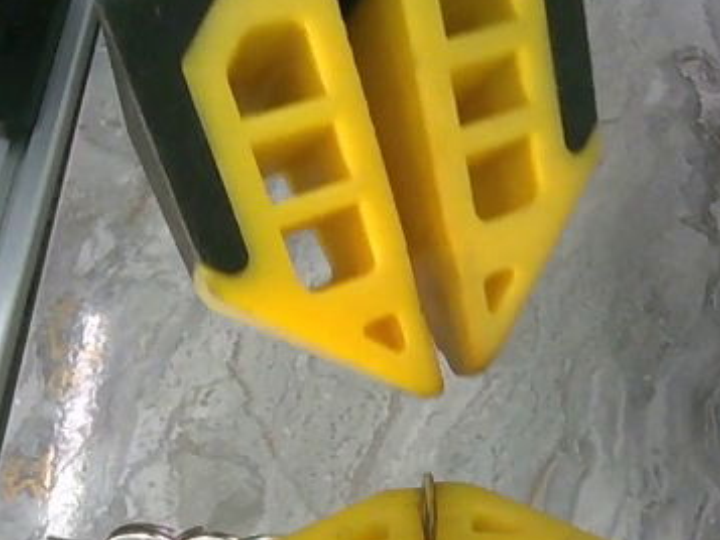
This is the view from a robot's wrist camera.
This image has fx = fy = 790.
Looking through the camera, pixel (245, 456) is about twenty-seven centimetres away.
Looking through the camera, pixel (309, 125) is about nine centimetres away.
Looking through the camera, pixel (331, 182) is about ten centimetres away.
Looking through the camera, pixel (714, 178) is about thirty-three centimetres away.
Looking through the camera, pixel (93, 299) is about thirty centimetres away.
